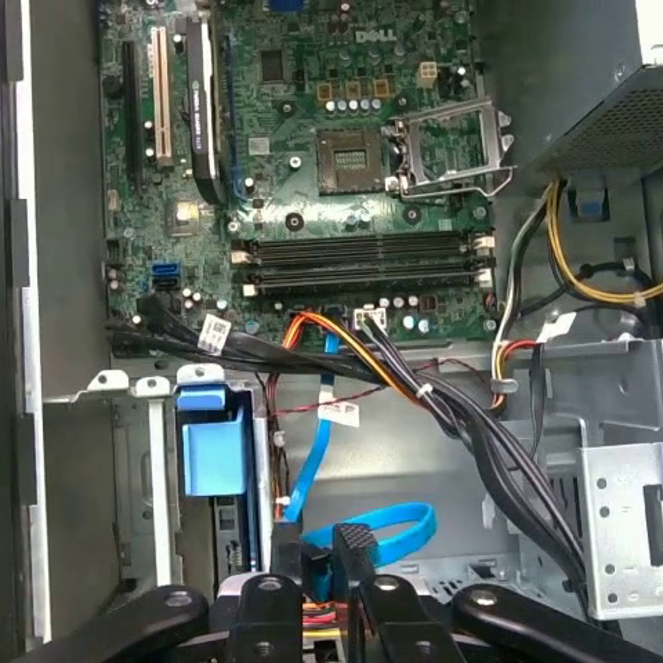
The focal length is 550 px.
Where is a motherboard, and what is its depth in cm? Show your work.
Location: (303, 158)
Endpoints: (104, 171), (503, 171)
Size in the image = 503 − 104 = 399 px
Actual size ≈ 24.7 cm
Distance = focal length × actual size / size in the image = 550 × 24.7 / 399 = 34.0 cm
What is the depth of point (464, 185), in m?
0.339
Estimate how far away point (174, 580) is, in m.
0.202
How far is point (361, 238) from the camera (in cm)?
33.9
